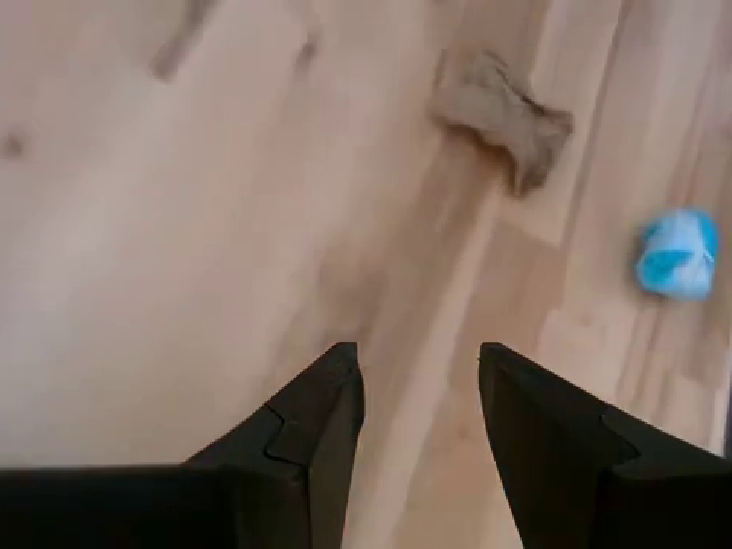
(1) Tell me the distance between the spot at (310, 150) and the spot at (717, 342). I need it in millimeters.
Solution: 272 millimeters
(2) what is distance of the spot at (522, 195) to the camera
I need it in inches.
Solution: 11.0 inches
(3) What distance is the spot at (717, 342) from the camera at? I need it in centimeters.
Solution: 29.9 centimeters
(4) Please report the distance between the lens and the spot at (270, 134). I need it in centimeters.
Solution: 24.5 centimeters
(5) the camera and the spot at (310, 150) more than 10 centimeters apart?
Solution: Yep
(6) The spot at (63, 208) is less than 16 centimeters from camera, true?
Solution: Nope
